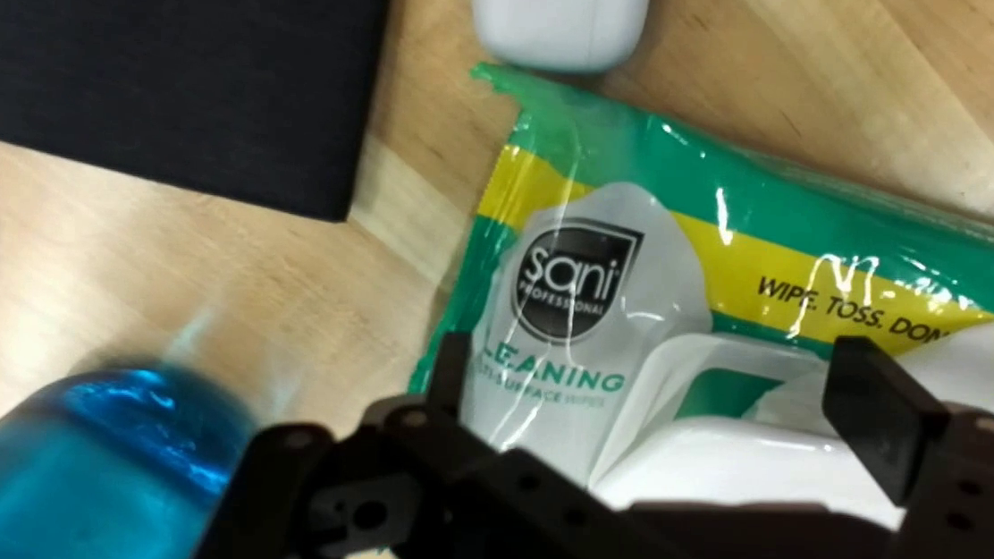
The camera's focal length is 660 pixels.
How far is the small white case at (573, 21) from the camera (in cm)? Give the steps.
Physical size: about 4.5 cm
Opposite edges: (474, 21), (644, 21)
Size in the image = 644 - 474 = 170 px
Depth = focal length * physical size / size in the image = 660 * 4.5 / 170 = 17.5 cm
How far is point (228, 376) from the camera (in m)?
0.244
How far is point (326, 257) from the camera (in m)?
0.225
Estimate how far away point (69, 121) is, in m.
0.189
